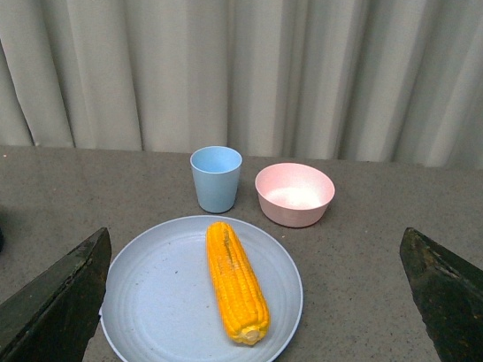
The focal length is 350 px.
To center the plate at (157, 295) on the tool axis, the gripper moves 82 millimeters to the left and 279 millimeters down.
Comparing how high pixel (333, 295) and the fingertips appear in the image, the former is lower.
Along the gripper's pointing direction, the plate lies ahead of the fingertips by 202 millimeters.
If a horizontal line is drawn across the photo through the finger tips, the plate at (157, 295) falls below it.
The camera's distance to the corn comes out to 373 millimeters.
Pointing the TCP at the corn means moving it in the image down.
